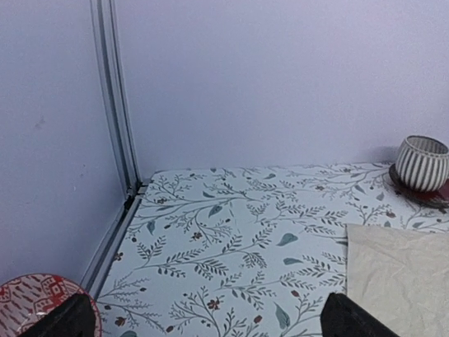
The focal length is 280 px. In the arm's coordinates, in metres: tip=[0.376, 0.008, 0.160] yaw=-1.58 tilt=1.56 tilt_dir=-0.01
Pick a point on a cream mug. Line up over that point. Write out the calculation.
Cream mug: at (424, 167)
Spot straight below the gripper: below the picture
Gap right in the picture ≈ 0.330 m
Gap up in the picture ≈ 0.252 m
Picture right, in the arm's axes = (cos(yaw), sin(yaw)) = (cos(-1.58), sin(-1.58)) = (-0.009, -1.000)
Picture up, in the arm's axes = (-sin(yaw), cos(yaw)) = (1.000, -0.009)
Move = gap right × picture right + gap up × picture up = 0.330 × (-0.009, -1.000) + 0.252 × (1.000, -0.009) = (0.249, -0.332) m
Goal = tip + move = (0.376, 0.008) + (0.249, -0.332) = (0.625, -0.324) m
Distance to move = √(0.249² + (-0.332)²) = 0.415 m
Already lined up (within 0.02 m)? 0.415 ≥ 0.02, so no
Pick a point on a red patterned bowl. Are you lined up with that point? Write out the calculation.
Red patterned bowl: at (26, 297)
Spot straight below the gripper: below the picture
Gap right in the picture ≈ -0.189 m
Gap up in the picture ≈ 0.080 m
Picture right, in the arm's axes = (cos(yaw), sin(yaw)) = (cos(-1.58), sin(-1.58)) = (-0.009, -1.000)
Picture up, in the arm's axes = (-sin(yaw), cos(yaw)) = (1.000, -0.009)
Move = gap right × picture right + gap up × picture up = -0.189 × (-0.009, -1.000) + 0.080 × (1.000, -0.009) = (0.082, 0.188) m
Goal = tip + move = (0.376, 0.008) + (0.082, 0.188) = (0.458, 0.196) m
Distance to move = √(0.082² + 0.188²) = 0.205 m
Lined up (within 0.02 m)? 0.205 ≥ 0.02, so no
